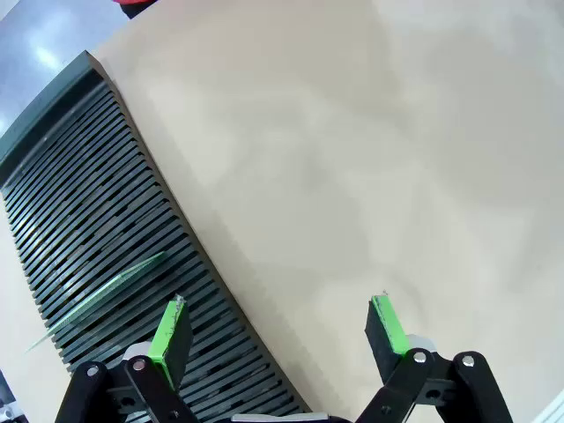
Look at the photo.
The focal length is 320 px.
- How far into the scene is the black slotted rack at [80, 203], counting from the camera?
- 24.3 centimeters.
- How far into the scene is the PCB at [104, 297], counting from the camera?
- 23.0 centimeters.
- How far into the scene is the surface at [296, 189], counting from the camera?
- 24.7 centimeters.
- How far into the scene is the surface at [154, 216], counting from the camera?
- 23.4 centimeters.
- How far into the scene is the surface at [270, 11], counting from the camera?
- 27.1 centimeters.
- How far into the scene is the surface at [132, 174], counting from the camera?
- 24.0 centimeters.
